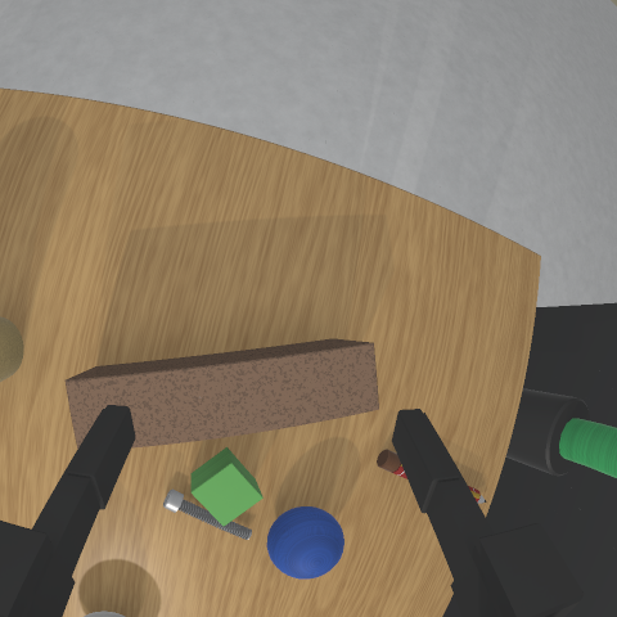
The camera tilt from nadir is 17°.
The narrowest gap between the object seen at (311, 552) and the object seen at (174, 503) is 1.3 centimetres.
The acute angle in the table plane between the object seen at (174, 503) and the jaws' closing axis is 30°.
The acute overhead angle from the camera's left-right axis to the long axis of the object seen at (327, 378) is 7°.
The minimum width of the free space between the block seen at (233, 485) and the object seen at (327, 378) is 2.9 centimetres.
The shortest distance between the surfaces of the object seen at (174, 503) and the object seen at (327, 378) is 5.5 centimetres.
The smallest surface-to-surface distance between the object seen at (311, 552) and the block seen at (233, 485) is 2.7 centimetres.
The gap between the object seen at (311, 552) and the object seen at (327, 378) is 7.8 centimetres.
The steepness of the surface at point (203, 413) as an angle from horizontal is 0°.
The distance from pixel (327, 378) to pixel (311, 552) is 12.3 centimetres.
